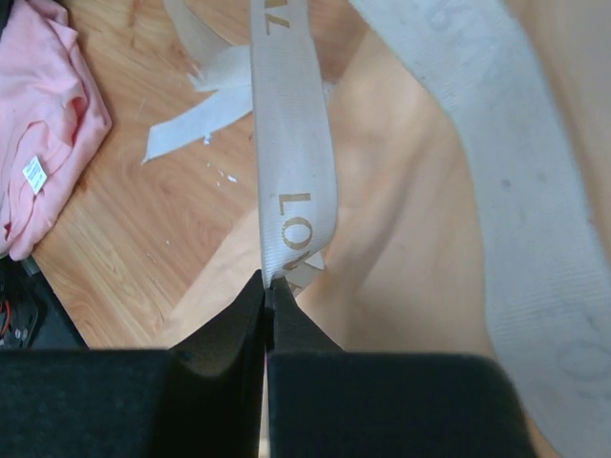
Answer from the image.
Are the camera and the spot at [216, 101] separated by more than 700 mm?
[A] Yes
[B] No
B
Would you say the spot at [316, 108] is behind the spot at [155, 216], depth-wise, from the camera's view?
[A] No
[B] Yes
A
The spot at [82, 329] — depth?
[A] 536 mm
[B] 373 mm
B
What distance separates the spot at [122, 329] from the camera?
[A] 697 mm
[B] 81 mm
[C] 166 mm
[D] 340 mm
D
